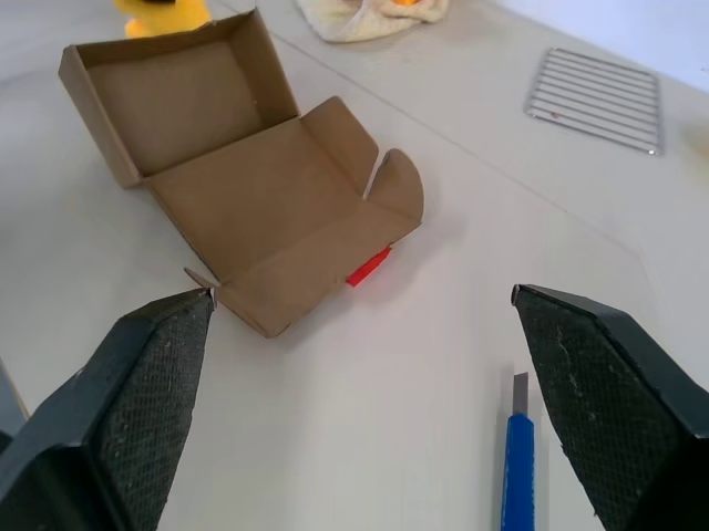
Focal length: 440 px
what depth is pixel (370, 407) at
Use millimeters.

239 mm.

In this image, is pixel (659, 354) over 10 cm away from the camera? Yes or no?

No.

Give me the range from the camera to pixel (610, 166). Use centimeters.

40.7 cm.

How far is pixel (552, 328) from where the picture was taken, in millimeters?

86 mm.

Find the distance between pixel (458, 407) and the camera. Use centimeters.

24.2 cm.

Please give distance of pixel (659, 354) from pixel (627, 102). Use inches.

21.2 in.

